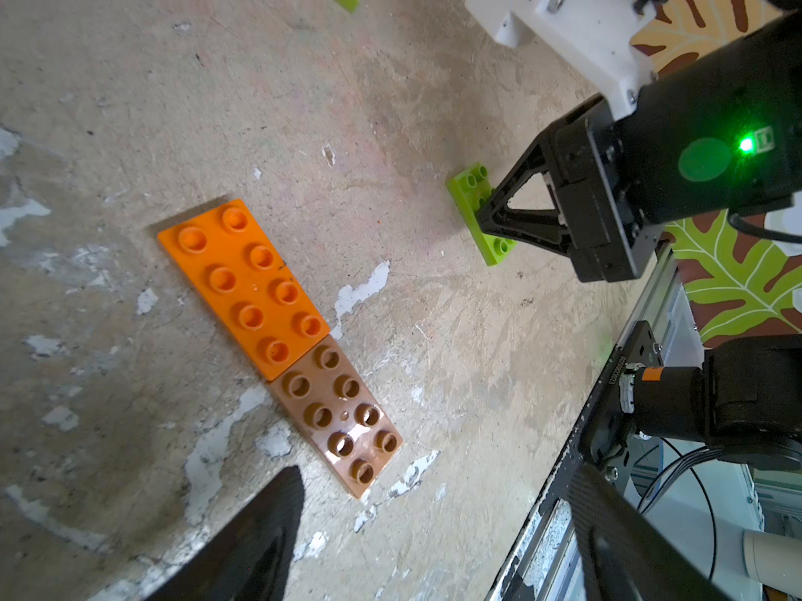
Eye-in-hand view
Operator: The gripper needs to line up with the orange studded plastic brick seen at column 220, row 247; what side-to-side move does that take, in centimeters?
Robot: 8.4 left
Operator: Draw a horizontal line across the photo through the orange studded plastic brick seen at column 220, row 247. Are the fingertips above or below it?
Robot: below
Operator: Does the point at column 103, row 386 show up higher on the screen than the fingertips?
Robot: yes
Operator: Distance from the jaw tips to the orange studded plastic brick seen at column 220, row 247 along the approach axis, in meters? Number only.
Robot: 0.061
